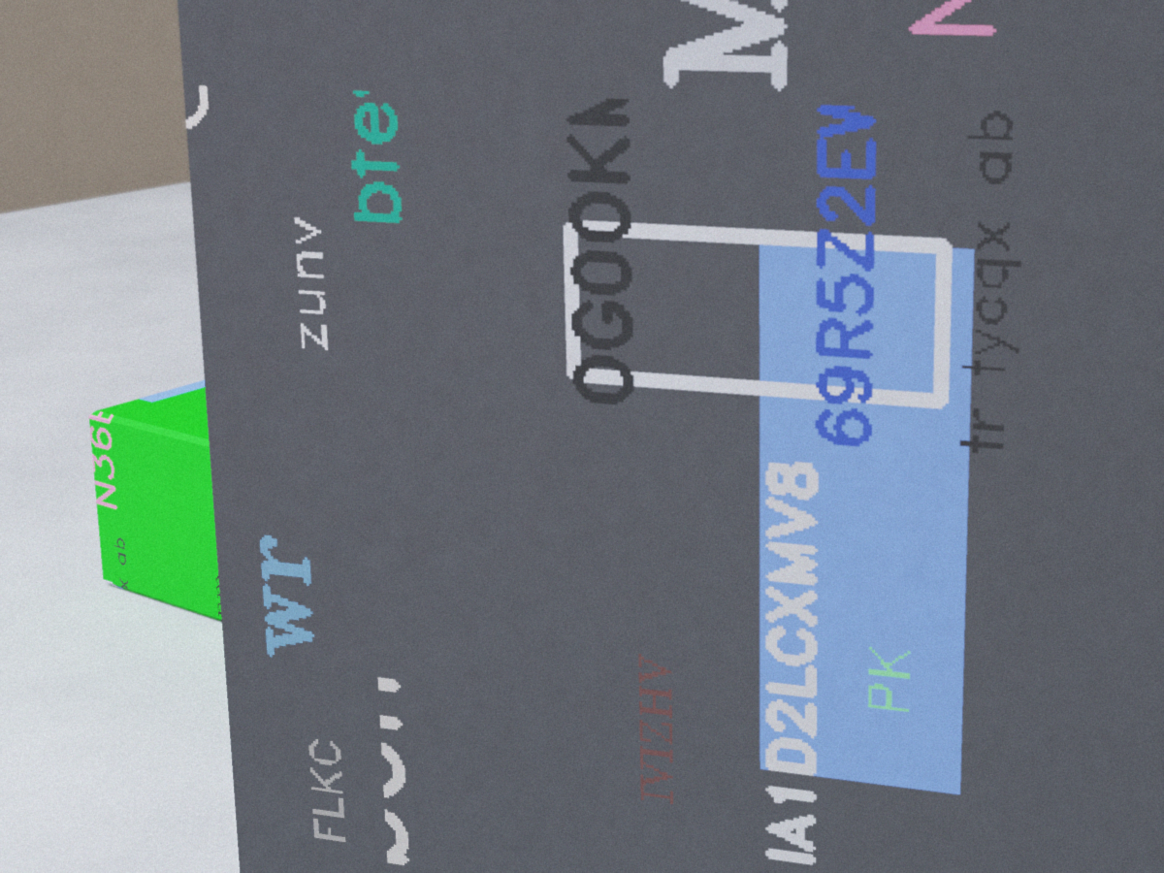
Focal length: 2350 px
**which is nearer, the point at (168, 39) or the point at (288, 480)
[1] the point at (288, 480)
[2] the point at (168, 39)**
1

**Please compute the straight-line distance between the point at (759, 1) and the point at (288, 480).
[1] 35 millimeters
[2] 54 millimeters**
2

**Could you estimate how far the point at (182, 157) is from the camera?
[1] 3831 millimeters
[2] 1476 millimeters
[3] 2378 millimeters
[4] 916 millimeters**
1

